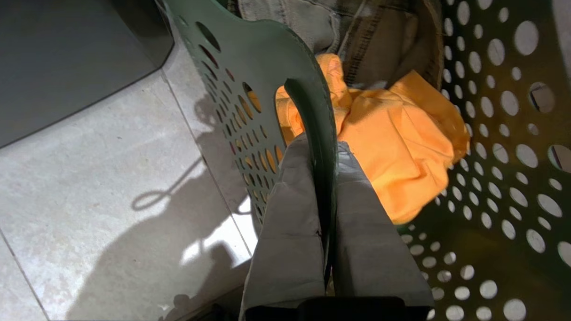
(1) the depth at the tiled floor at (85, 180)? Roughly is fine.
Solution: 554 mm or so.
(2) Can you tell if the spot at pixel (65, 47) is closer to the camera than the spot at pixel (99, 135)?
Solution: yep
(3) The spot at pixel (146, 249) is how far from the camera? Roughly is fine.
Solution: Depth: 568 mm.
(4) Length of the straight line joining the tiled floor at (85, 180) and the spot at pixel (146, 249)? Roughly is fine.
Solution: Straight line: 167 mm.
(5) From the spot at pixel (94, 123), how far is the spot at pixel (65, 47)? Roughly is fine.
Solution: roughly 209 mm
